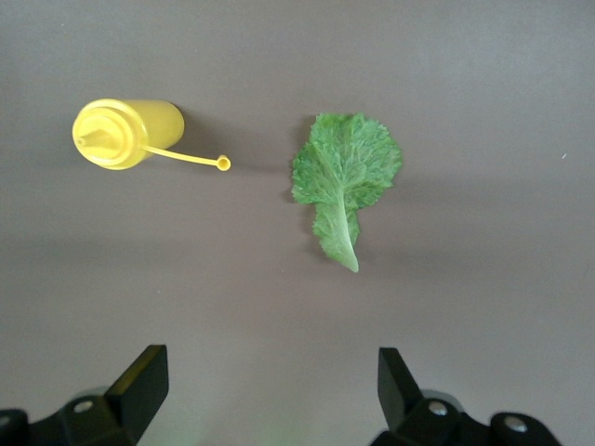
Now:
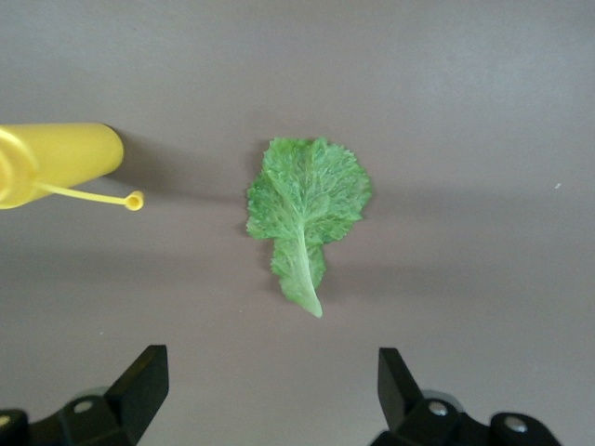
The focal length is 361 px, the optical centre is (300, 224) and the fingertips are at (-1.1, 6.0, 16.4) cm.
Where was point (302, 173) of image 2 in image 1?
[341, 145]
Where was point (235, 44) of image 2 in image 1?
[285, 29]
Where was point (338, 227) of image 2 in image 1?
[371, 193]
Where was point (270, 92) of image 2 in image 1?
[314, 73]
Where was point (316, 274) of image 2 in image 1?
[352, 235]
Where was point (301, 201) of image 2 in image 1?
[342, 169]
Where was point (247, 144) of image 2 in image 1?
[293, 119]
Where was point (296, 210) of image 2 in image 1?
[336, 177]
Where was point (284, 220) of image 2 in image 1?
[325, 187]
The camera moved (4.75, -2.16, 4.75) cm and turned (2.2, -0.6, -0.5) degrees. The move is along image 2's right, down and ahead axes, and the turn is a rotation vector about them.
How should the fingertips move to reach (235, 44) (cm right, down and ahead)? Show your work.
Match in image 1: (285, 29)
Lens distortion: small
With the camera's turn undone = (285, 29) rotated by (-2.2, 0.6, 0.5) degrees = (291, 47)
Parallax in x = 291 − 235 = 56 px
Pixels from centre = 291 − 300 = -9 px
Depth = (focal length × move right − pixels from centre × move ahead) ÷ parallax = (361 × 4.75 − (-9) × 4.75) ÷ 56 = (1714.75 − (-42.75)) ÷ 56 = 1757.5 ÷ 56 = 31.4 cm
Right of the camera ≈ -5.6 cm
Down from the camera ≈ -15.9 cm
Offset = (right, down, depth) − fingertips = (-5.6, -15.9, 31.4) − (-1.1, 6.0, 16.4) = (-4.5, -21.9, 15.0) cm
Between the fingers? no
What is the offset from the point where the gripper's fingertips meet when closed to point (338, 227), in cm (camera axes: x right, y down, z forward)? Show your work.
Match in image 1: (371, 193)
Lens distortion: small
With the camera's turn undone = (371, 193) rotated by (-2.2, 0.6, 0.5) degrees = (375, 208)
Parallax in x = 375 − 338 = 37 px
Pixels from centre = 375 − 300 = 75 px
Depth = (focal length × move right − pixels from centre × move ahead) ÷ parallax = (361 × 4.75 − 75 × 4.75) ÷ 37 = (1714.75 − 356.25) ÷ 37 = 1358.5 ÷ 37 = 36.7 cm
Right of the camera = (x − centre x) × depth ÷ focal length = (338 − 300) × 36.7 ÷ 361 = 3.9 cm
Down from the camera = (y − centre y) × depth ÷ focal length = (227 − 224) × 36.7 ÷ 361 = 0.3 cm
Offset = (right, down, depth) − fingertips = (3.9, 0.3, 36.7) − (-1.1, 6.0, 16.4) = (5.0, -5.7, 20.3) cm
Between the fingers? no
